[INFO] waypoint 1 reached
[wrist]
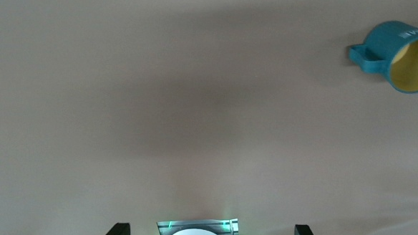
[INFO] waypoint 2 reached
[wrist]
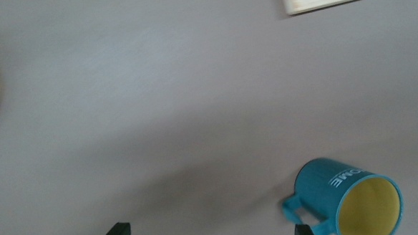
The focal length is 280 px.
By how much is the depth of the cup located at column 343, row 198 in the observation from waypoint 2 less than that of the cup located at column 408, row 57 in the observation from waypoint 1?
0.139 metres

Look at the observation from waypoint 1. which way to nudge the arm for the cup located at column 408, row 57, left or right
right

